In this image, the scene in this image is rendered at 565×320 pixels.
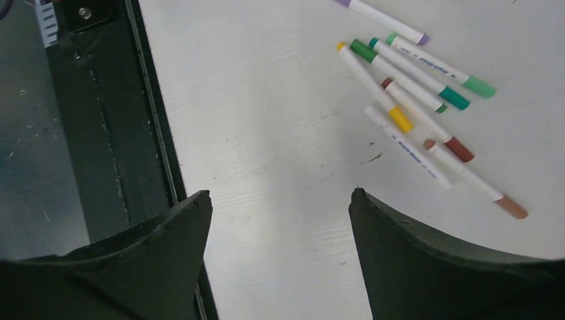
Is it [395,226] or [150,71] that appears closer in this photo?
[395,226]

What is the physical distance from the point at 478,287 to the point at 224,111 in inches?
12.95

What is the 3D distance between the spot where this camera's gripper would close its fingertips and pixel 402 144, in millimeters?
210

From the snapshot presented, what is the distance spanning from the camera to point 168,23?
14.16 inches

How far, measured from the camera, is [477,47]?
29.9 cm

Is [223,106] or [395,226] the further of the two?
[223,106]

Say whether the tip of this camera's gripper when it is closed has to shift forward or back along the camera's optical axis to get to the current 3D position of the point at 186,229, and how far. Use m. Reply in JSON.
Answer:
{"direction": "back", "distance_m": 0.039}

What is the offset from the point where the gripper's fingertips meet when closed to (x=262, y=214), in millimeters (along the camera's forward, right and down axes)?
(199, -23, 45)

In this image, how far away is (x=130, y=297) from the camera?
0.231 ft

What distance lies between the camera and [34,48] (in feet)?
1.30

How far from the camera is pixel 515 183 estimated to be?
298 millimetres

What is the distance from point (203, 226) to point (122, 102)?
31.9cm

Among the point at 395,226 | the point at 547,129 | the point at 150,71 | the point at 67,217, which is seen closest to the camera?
the point at 395,226

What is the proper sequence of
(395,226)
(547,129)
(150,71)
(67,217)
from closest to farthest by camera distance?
(395,226), (547,129), (150,71), (67,217)

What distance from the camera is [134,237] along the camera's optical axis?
8.6 centimetres

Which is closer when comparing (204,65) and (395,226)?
(395,226)

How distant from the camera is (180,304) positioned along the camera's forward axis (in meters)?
0.10

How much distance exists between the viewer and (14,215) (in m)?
0.41

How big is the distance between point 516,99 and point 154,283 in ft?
1.19

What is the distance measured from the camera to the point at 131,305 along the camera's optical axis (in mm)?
71

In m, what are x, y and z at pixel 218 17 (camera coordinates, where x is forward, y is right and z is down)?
(0.348, -0.079, -0.176)

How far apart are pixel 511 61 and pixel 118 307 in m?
0.38

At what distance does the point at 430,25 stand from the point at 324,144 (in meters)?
0.17

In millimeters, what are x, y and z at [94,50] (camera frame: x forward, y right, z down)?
(379, -251, -149)

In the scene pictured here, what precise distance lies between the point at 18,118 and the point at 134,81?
0.19 meters

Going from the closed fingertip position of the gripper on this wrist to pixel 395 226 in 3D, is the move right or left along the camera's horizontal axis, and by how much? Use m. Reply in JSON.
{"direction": "right", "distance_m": 0.038}

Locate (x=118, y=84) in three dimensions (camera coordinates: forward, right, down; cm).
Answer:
(37.5, -21.7, -10.3)
